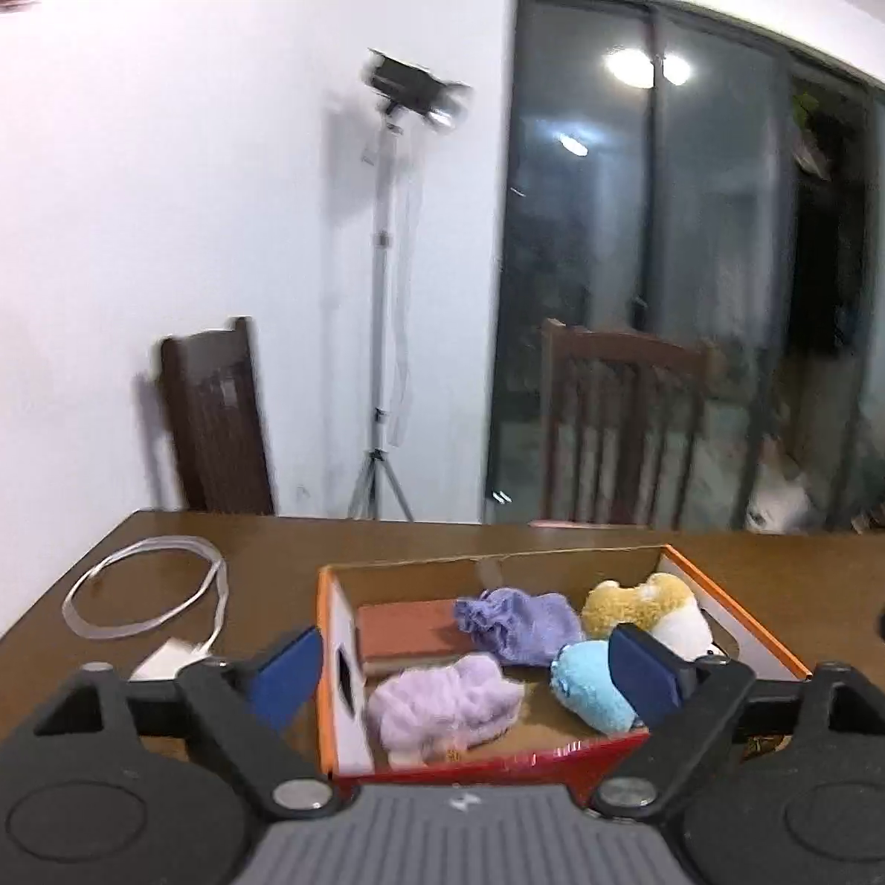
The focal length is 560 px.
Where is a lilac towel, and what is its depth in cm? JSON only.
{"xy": [526, 629], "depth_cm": 42.7}
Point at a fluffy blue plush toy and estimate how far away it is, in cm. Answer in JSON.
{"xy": [583, 686], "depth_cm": 37.2}
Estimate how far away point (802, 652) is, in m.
0.456
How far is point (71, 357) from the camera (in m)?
0.508
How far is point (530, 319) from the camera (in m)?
1.963
